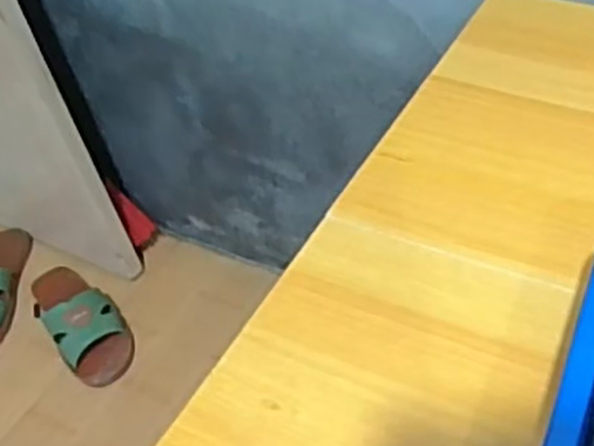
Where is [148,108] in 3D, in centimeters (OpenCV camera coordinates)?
(-17.9, -13.8, 103.1)

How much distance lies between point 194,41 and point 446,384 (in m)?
0.603

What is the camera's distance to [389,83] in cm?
79.0

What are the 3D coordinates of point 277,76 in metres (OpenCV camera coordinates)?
(-0.018, -0.155, 0.880)

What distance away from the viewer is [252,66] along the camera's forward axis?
0.887 meters

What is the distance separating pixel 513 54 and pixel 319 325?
28.3cm

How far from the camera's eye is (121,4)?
923 mm

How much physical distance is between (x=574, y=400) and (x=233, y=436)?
17.5 cm

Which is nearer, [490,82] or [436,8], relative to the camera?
[490,82]

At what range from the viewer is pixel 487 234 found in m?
0.478

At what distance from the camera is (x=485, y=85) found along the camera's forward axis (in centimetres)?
57.2

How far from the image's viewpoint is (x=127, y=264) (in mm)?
1129

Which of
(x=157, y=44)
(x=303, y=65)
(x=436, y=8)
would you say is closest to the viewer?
(x=436, y=8)

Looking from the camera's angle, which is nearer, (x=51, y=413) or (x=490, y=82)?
(x=490, y=82)

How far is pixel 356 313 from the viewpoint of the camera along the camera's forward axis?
1.440ft

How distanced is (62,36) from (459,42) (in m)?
0.581

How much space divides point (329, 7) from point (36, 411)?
61.8 centimetres

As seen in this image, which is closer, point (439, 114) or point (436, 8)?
point (439, 114)

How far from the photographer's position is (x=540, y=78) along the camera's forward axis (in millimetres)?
566

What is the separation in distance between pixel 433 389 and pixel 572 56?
0.308 m

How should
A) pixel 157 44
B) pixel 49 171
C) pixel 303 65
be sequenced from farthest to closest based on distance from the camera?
pixel 49 171
pixel 157 44
pixel 303 65

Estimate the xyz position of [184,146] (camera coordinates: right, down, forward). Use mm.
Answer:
(-137, -95, 1044)

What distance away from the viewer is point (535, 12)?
2.064ft
